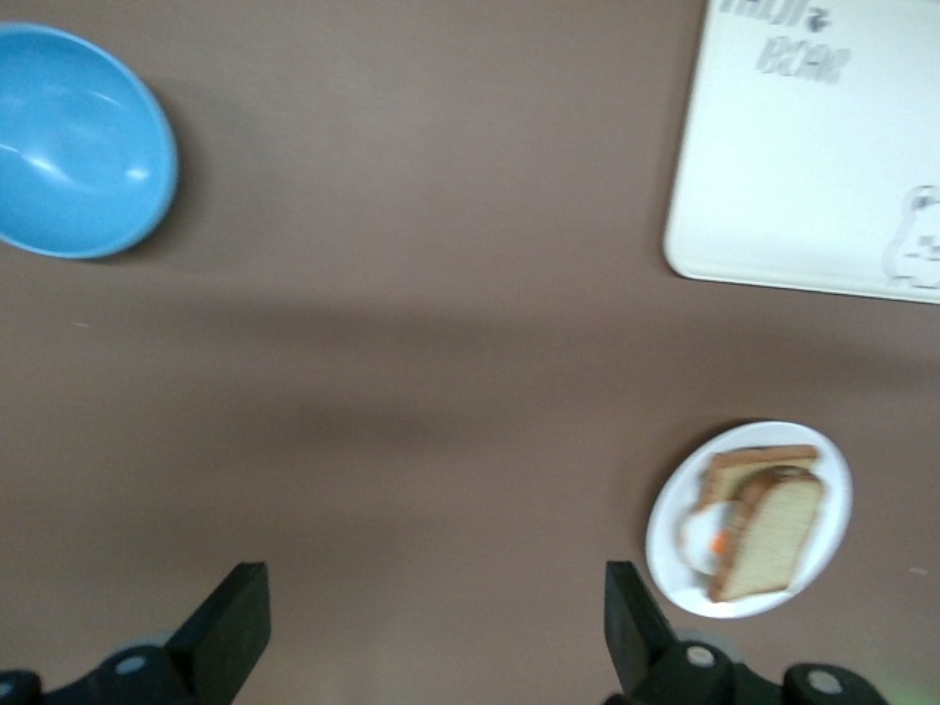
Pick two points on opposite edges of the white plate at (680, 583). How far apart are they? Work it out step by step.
Real span ≈ 22.4 cm
Edge pixels: (670, 599), (829, 441)
Apparent span = √((829 − 670)² + (599 − 441)²) = 224 px
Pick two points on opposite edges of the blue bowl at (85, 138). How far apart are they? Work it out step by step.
Real span ≈ 13.0 cm
Edge pixels: (88, 43), (88, 257)
Apparent span = 257 − 43 = 214 px
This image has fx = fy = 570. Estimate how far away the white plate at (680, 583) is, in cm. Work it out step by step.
Distance from the camera = focal length × real span ÷ apparent span = 570 × 22.4 ÷ 224 = 57.0 cm
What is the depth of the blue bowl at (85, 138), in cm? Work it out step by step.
Distance from the camera = focal length × real span ÷ apparent span = 570 × 13.0 ÷ 214 = 34.6 cm
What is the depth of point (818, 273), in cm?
54.2
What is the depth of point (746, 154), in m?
0.50
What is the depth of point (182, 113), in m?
0.40
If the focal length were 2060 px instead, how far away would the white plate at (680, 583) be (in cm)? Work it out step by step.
Distance from the camera = focal length × real span ÷ apparent span = 2060 × 22.4 ÷ 224 = 206.0 cm
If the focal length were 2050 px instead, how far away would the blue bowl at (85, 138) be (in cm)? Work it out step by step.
Distance from the camera = focal length × real span ÷ apparent span = 2050 × 13.0 ÷ 214 = 124.5 cm
